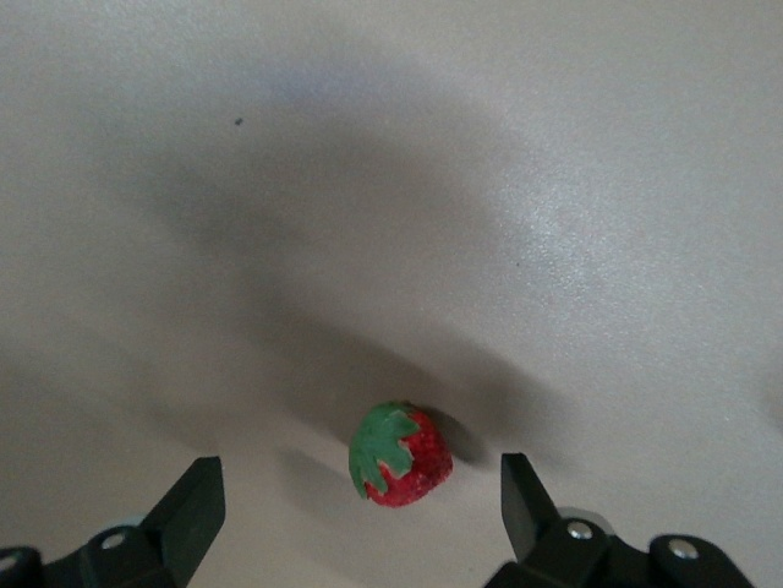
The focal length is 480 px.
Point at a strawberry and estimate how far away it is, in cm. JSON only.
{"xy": [398, 456], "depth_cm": 14.4}
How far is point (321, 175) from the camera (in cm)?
14.5
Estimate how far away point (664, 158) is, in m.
0.14
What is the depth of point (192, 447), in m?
0.17
